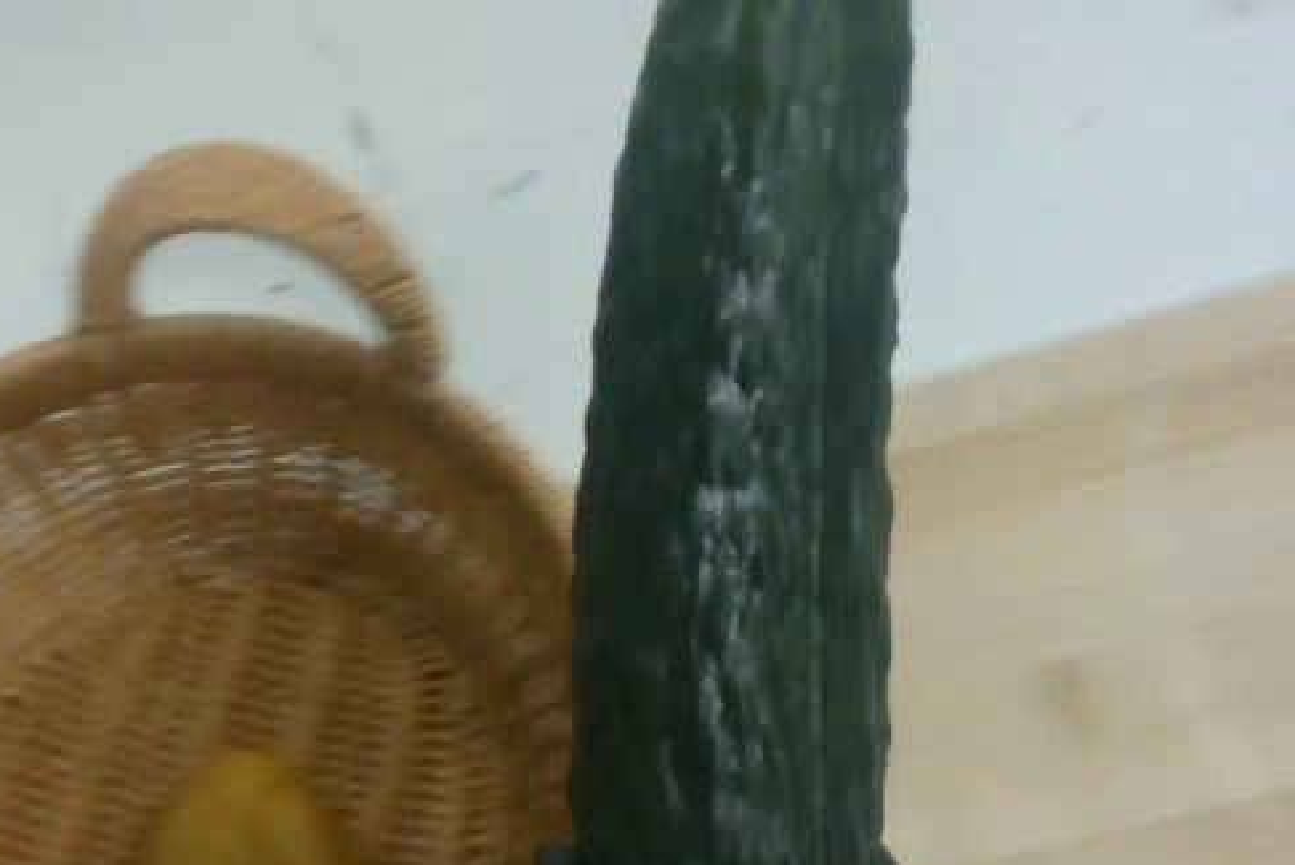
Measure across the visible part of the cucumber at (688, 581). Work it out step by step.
True size ~ 3.0 cm
Edges: (579, 578), (887, 588)
Size in the image = sqrt((887 - 579)**2 + (588 - 578)**2) = 308 px
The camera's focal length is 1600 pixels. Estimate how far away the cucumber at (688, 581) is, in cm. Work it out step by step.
Distance = focal length * true size / size in the image = 1600 * 3.0 / 308 = 15.6 cm
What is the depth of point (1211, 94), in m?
0.48
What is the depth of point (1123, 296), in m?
0.47
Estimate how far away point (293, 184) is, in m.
0.39
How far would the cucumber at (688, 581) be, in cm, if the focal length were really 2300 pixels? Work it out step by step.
Distance = focal length * true size / size in the image = 2300 * 3.0 / 308 = 22.4 cm
